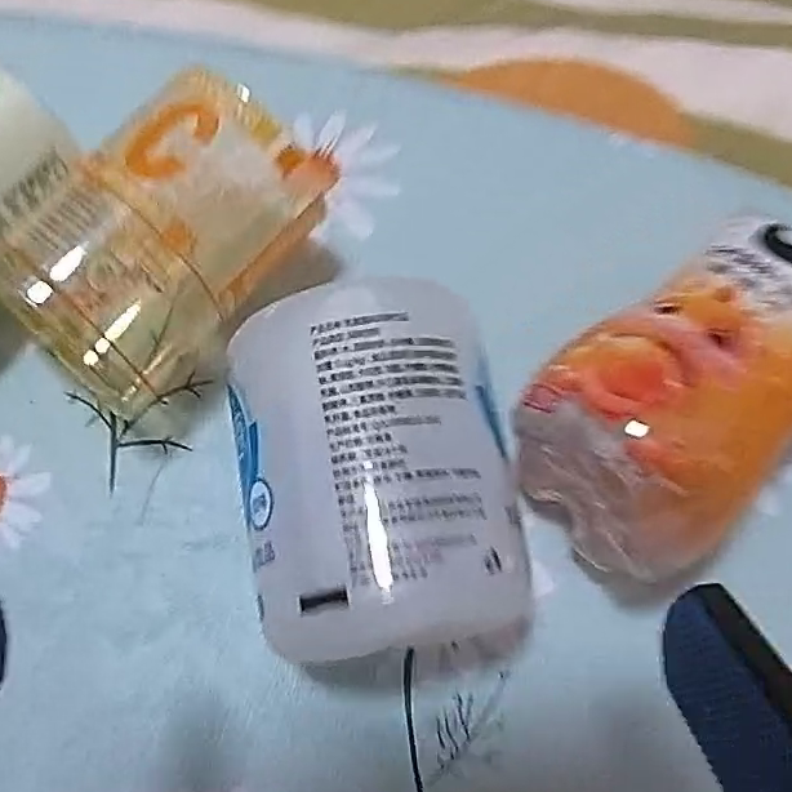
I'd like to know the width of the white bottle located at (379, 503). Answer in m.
In reality, the white bottle located at (379, 503) is 0.057 meters wide.

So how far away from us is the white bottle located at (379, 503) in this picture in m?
The photo places the white bottle located at (379, 503) at a depth of 0.153 meters.

